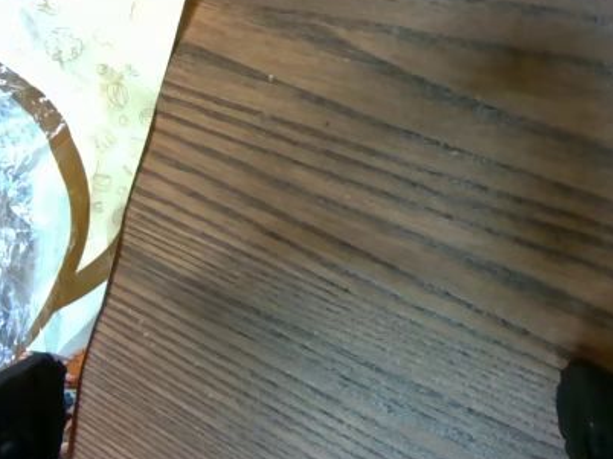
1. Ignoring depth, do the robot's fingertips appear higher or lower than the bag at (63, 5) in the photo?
In the photo, the robot's fingertips appear lower than the bag at (63, 5).
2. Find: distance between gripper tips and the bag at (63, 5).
The bag at (63, 5) is 11.4 cm away.
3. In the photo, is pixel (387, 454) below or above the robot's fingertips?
In the photo, pixel (387, 454) is below the robot's fingertips.
